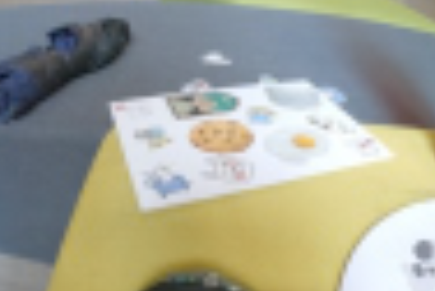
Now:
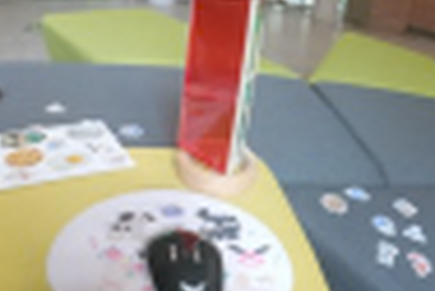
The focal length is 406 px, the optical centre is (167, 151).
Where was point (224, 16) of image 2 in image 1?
out of view
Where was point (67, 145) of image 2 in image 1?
[280, 117]
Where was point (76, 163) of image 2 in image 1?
[310, 151]
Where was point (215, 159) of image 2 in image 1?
out of view
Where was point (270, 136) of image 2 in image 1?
out of view
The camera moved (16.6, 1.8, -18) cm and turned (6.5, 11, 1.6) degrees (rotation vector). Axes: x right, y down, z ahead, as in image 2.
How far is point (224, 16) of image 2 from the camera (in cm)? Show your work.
Match in image 1: out of view, so can't triangulate
Depth by eye ≈ 38.6 cm
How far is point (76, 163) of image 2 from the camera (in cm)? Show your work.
Match in image 1: (310, 151)
Lens distortion: too large to triangulate
Depth by eye ≈ 49.8 cm
